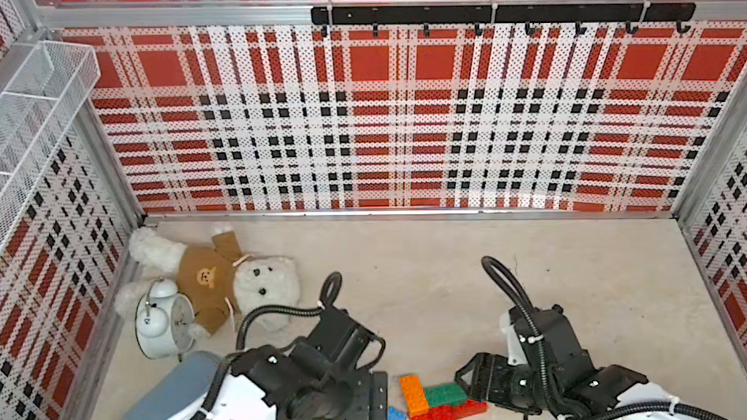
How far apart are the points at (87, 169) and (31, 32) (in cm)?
26.4
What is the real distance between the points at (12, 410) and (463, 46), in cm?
92.3
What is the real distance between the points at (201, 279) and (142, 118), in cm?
33.3
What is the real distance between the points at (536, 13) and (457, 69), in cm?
17.1
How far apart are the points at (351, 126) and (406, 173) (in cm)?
16.7
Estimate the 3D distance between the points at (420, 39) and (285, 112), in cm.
28.6
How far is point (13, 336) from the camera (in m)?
0.876
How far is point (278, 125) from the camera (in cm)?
111.5
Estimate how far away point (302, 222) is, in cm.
128.7
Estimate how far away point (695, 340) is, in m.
1.044
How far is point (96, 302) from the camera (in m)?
1.140
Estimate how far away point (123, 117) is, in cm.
108.2
